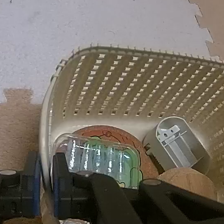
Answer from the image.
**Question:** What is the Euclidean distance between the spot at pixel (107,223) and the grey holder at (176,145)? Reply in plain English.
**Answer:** Approximately 208 mm.

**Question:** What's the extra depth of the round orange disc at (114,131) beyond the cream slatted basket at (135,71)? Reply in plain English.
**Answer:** 48 mm more distance.

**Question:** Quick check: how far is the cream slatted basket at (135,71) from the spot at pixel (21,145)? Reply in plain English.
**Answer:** Best guess: 111 mm.

